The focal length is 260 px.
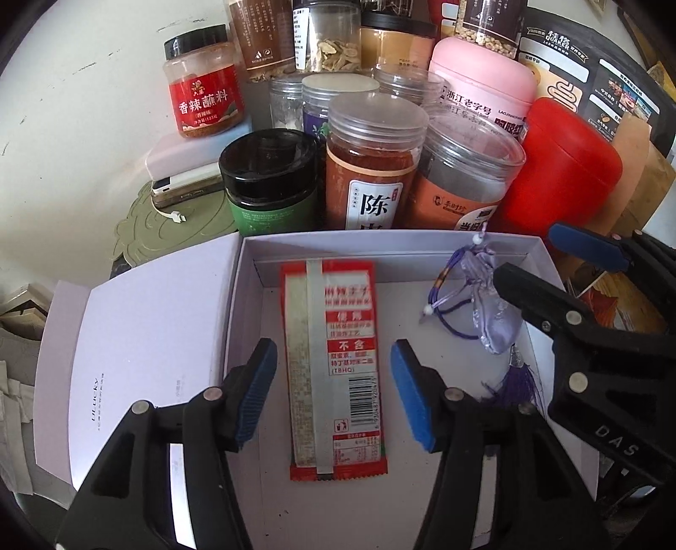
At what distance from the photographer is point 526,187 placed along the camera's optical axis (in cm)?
16.6

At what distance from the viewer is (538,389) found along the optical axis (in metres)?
0.144

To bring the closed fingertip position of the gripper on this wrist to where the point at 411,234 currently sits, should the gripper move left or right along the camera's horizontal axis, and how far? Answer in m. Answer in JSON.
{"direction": "right", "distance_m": 0.049}

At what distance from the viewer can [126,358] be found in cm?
12.2

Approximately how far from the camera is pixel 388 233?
0.156 metres

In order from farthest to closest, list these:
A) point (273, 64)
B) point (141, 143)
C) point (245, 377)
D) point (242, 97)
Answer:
1. point (141, 143)
2. point (242, 97)
3. point (273, 64)
4. point (245, 377)

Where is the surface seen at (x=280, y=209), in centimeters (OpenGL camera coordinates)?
(-3.7, 4.3, -17.1)

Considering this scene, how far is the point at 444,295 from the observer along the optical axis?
0.605ft

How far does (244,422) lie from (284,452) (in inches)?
3.41

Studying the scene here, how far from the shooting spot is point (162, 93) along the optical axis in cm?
18.7

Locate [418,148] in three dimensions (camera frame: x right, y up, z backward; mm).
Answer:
(50, 73, -135)

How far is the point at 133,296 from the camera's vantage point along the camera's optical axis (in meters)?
0.150

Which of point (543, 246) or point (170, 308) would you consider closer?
point (170, 308)

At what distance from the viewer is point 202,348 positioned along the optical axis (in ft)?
0.363

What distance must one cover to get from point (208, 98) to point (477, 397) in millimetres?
321

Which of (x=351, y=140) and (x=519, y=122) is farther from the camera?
(x=519, y=122)

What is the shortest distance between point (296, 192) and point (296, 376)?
0.119m

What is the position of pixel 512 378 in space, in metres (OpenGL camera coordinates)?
(0.133, -0.079, -0.149)

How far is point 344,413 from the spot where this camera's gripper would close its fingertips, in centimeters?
5.0

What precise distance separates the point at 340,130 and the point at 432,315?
0.462 feet

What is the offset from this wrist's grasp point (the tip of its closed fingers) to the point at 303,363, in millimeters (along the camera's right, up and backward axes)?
(-19, -23, -26)

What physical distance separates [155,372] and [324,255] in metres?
0.127

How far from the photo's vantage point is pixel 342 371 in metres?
0.153

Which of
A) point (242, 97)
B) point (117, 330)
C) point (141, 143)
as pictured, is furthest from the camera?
point (141, 143)

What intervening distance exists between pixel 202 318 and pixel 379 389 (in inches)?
4.36

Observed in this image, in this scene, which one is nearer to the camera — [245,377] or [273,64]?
[245,377]

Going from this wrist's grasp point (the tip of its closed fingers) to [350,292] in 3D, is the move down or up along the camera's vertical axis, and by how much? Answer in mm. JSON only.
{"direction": "up", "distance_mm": 22}
